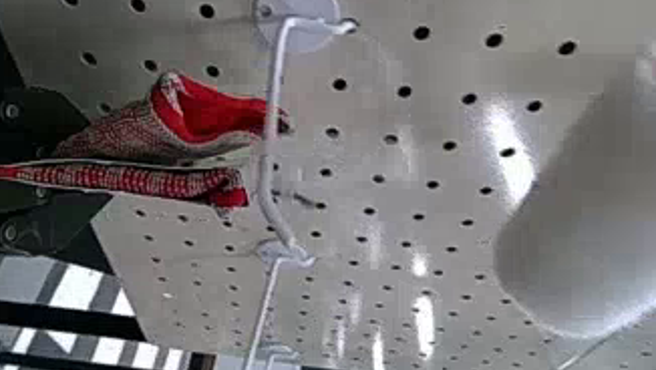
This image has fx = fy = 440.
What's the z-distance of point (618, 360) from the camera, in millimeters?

Maybe 400 mm.

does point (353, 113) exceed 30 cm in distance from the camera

no

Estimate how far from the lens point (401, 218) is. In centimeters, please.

I'd say 26.4 cm.

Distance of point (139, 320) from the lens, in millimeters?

Approximately 403 mm.

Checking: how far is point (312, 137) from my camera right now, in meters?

Depth: 0.220 m.

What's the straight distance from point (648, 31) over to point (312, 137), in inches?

Close to 5.6 in.

